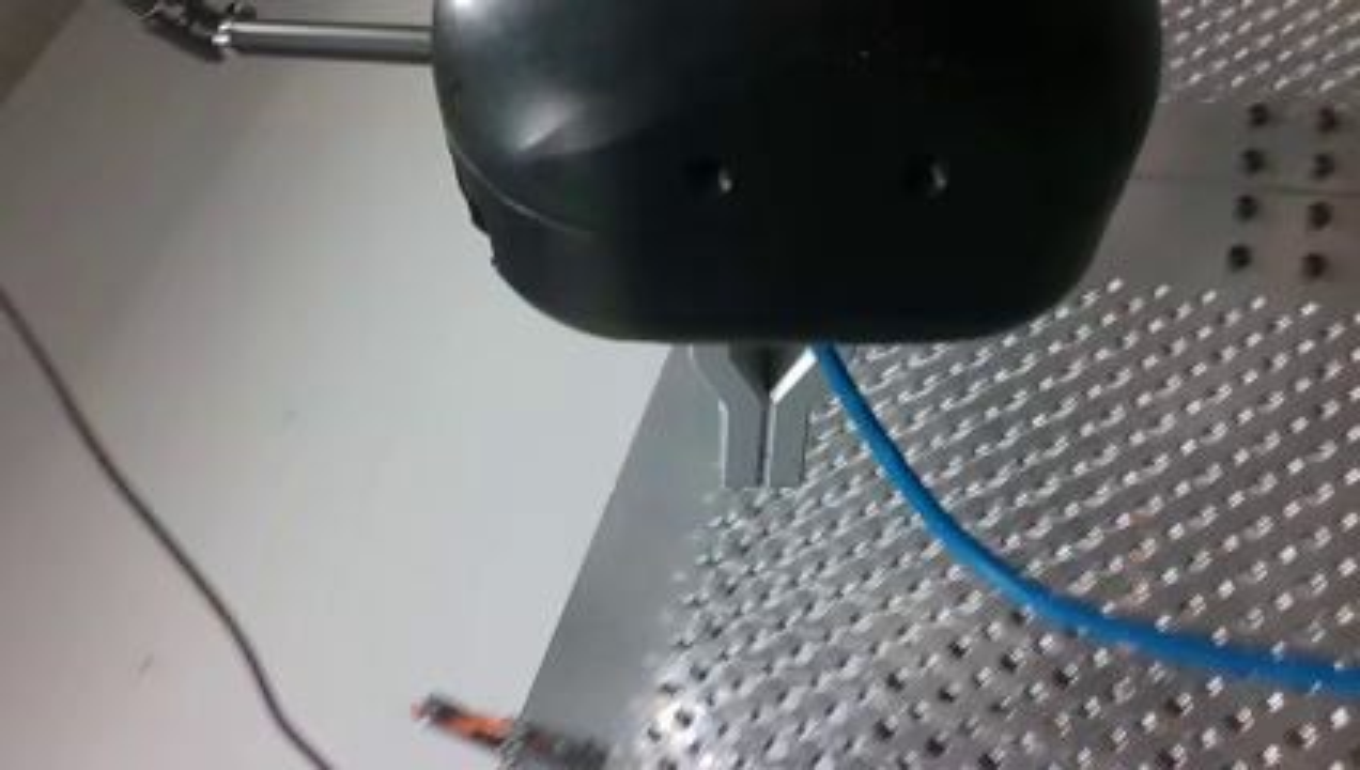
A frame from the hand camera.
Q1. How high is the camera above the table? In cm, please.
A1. The camera is at 40.1 cm.

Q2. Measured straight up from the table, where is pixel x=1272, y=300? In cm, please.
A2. Its height is 0.0 cm.

